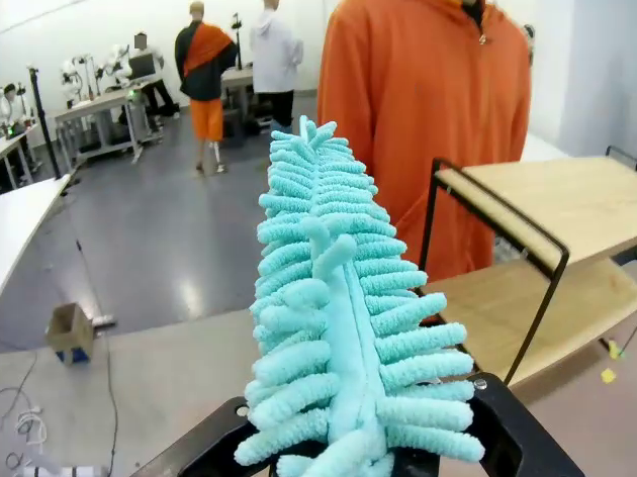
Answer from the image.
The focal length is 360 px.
### How far does the surface at (x=262, y=102) lie from the point of view of this shot? A rough figure will do. Tell me briefly.
Estimated at 4.7 m.

### What distance is the surface at (x=585, y=381) from the camera at? A rough figure will do. Answer in a sentence.
I'd estimate 0.5 m.

### From this vantage point, how far off is the surface at (x=212, y=142)? A rough figure will do. Answer in a sentence.
It's about 3.7 m away.

### Checking: how far is the surface at (x=25, y=357) from my camera right now? A rough figure will do. Answer in a sentence.
The surface at (x=25, y=357) sits about 1.6 m away.

